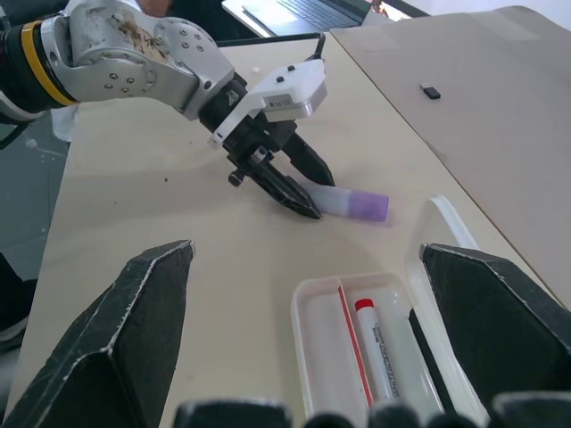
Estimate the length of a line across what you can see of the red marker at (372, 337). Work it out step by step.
Real size ≈ 7.0 cm
Edges: (363, 298), (388, 400)
Size in the image = √((388 − 363)² + (400 − 298)²) = 105 px
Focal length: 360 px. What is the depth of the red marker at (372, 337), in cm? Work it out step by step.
Distance = focal length × real size / size in the image = 360 × 7.0 / 105 = 24.0 cm
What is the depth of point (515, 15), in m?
0.677
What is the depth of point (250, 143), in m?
0.289
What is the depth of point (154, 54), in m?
0.263
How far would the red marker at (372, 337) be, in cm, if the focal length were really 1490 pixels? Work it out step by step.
Distance = focal length × real size / size in the image = 1490 × 7.0 / 105 = 99.3 cm
